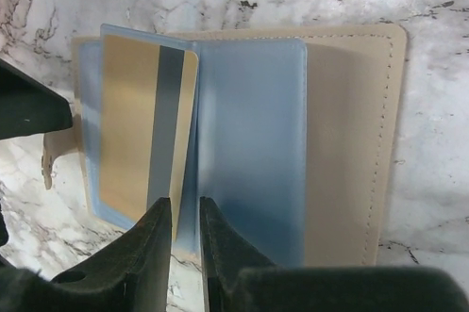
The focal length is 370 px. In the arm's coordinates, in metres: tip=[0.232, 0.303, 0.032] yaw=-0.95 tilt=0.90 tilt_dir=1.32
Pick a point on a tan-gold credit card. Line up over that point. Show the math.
Tan-gold credit card: pixel (147, 93)
Where the gripper would land: (197, 201)
Offset right in the picture ≈ -0.025 m
Offset up in the picture ≈ 0.044 m
Picture right, in the arm's axes = (cos(yaw), sin(yaw)) = (cos(-0.95), sin(-0.95)) = (0.582, -0.813)
Picture up, in the arm's axes = (-sin(yaw), cos(yaw)) = (0.813, 0.582)
Move = offset right × picture right + offset up × picture up = -0.025 × (0.582, -0.813) + 0.044 × (0.813, 0.582) = (0.021, 0.046) m
Goal = tip + move = (0.232, 0.303) + (0.021, 0.046) = (0.253, 0.349) m
Distance to move = √(0.021² + 0.046²) = 0.051 m
Already lined up (within 0.02 m)? 0.051 ≥ 0.02, so no
